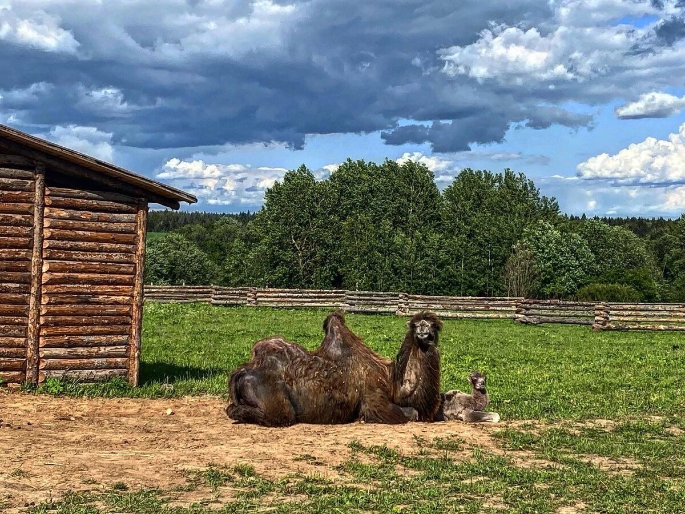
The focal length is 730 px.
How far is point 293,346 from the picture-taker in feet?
32.1

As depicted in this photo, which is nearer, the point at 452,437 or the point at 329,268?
the point at 452,437

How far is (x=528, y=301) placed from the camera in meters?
33.9

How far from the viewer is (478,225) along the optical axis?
64000 millimetres

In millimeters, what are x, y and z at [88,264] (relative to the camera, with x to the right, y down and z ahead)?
(-4183, 127, 12016)

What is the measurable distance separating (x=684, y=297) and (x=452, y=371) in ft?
191

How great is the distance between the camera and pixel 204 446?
26.6 feet

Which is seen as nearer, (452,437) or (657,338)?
(452,437)

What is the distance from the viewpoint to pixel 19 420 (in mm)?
9305

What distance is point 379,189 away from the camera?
68.1 metres

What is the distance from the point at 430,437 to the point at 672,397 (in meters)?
6.17

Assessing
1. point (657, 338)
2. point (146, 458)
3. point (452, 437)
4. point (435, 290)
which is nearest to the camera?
point (146, 458)

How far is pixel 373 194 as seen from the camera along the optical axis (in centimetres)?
6881

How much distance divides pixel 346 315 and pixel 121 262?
23350 mm

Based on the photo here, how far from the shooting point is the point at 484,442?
881 cm

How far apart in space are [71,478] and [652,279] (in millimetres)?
65747

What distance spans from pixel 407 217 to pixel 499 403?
2209 inches

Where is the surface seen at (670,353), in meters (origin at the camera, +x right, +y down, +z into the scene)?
(9.32, 2.75, 20.75)

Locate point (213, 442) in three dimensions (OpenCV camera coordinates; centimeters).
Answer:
(-148, 212, 834)

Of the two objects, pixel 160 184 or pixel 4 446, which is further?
pixel 160 184

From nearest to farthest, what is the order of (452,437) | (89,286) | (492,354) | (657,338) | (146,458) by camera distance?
(146,458)
(452,437)
(89,286)
(492,354)
(657,338)

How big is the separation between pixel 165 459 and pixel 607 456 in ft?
16.2

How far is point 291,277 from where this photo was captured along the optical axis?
202 ft
